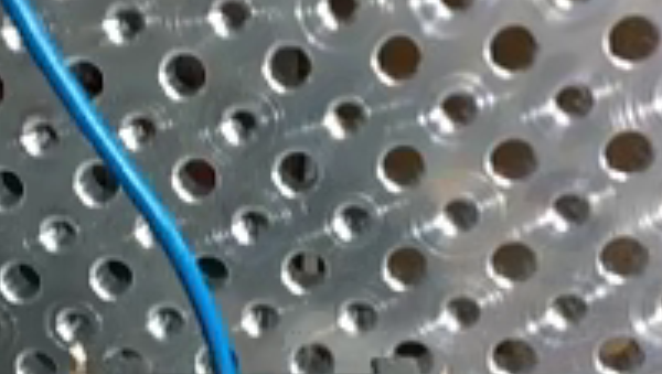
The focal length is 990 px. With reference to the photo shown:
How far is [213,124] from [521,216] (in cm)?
6.1

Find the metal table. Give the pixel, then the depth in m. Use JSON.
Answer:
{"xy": [620, 120], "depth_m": 0.187}

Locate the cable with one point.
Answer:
[104, 143]

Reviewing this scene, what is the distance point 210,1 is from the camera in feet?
0.607

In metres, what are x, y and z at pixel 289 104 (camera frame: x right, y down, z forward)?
(-0.008, -0.016, 0.190)

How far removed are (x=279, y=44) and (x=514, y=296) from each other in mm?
67

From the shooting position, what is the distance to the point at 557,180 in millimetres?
191

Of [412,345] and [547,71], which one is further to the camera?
[412,345]

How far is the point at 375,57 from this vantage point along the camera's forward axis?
187 millimetres

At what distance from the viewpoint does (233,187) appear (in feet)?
0.638

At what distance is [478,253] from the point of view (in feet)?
0.641

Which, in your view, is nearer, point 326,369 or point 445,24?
point 445,24

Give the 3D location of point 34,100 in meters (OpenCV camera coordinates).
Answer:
(-0.058, -0.017, 0.192)

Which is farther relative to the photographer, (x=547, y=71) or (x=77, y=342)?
(x=77, y=342)

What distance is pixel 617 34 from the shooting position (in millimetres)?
185

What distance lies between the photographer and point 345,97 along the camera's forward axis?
189 mm

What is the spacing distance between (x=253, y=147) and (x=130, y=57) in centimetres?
2.9

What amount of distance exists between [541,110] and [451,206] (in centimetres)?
2.4

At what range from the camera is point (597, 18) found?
182 mm
